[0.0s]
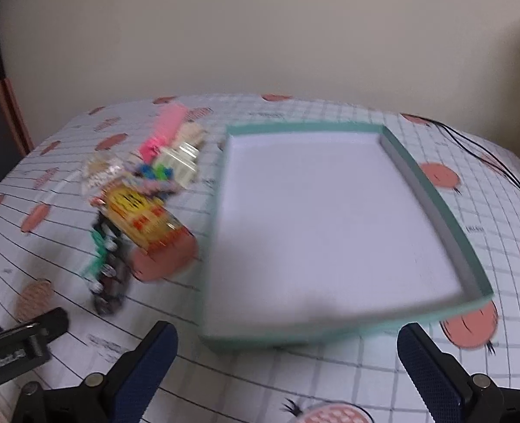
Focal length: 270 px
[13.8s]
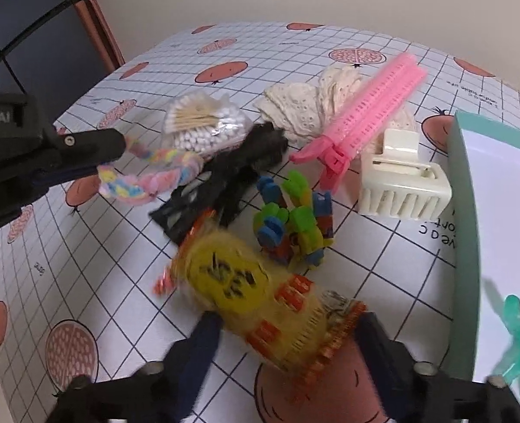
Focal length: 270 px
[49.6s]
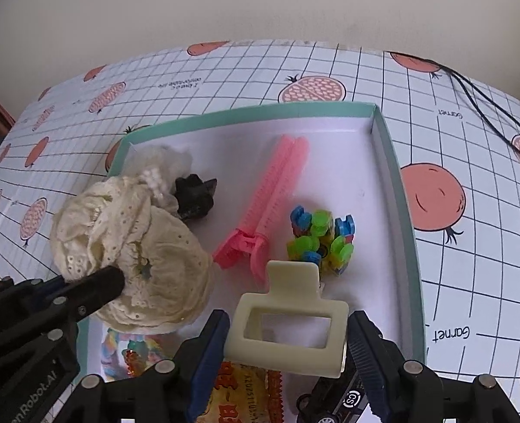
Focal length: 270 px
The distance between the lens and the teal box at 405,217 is 14.3 centimetres.
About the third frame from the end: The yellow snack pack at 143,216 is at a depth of 22.4 centimetres.
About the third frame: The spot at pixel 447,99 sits 21.8 centimetres from the camera.
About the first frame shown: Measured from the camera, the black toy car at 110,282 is 18.1 centimetres away.
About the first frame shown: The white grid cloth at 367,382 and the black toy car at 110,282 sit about 20.0 centimetres from each other.
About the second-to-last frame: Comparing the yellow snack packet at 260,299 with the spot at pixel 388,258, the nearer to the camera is the yellow snack packet at 260,299.
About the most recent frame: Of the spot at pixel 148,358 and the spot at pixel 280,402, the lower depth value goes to the spot at pixel 280,402.
